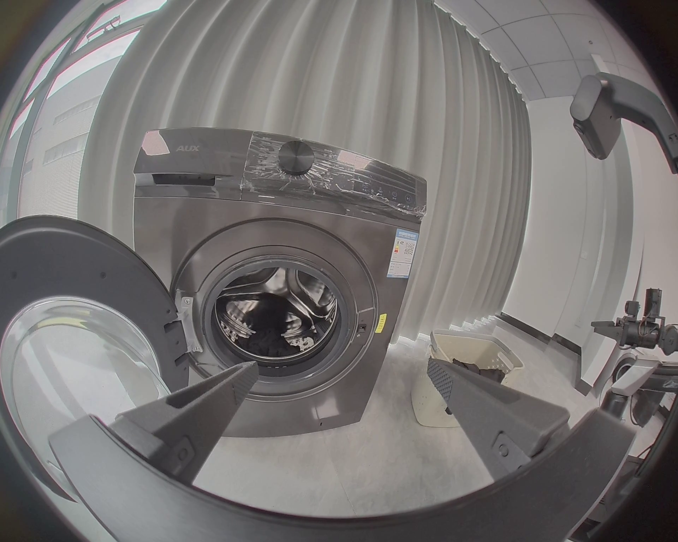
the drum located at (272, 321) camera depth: 69.6 centimeters
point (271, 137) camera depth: 25.5 centimeters
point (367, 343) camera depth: 44.8 centimeters
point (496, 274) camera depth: 145.1 centimeters
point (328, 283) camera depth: 36.8 centimeters
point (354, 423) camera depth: 57.7 centimeters
